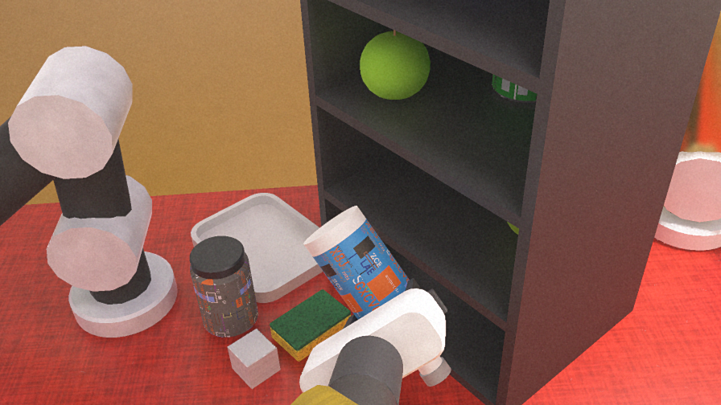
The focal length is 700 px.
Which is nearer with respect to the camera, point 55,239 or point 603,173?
point 603,173

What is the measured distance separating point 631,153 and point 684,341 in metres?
0.321

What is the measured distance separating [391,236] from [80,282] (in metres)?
0.384

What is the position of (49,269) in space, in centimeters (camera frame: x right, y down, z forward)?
(-45.0, 9.7, 100.5)

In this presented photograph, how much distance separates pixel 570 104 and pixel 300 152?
2022 mm

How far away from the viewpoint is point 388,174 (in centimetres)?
90.3

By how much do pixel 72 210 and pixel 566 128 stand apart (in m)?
0.560

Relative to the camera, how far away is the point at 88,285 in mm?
851

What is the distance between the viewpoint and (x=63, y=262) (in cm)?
82.5

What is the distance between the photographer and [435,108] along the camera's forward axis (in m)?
0.766

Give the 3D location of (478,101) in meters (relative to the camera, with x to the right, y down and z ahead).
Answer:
(0.131, -0.112, 0.773)

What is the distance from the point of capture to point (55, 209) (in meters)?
1.118

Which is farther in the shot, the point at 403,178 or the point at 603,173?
the point at 403,178

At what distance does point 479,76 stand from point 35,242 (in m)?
0.708

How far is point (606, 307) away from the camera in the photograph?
2.716 ft

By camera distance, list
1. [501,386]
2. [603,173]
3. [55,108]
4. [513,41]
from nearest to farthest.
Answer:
[513,41]
[603,173]
[55,108]
[501,386]

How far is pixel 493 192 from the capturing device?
2.105ft

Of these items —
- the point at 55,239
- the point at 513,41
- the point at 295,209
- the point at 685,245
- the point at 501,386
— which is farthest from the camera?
the point at 295,209

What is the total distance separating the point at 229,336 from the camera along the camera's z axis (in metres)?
0.882

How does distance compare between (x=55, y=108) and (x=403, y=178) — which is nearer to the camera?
(x=55, y=108)

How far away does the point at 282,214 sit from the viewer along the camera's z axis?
1082 mm

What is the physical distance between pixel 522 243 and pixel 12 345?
668mm

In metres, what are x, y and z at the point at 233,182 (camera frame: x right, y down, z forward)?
(-0.438, -0.071, 2.401)
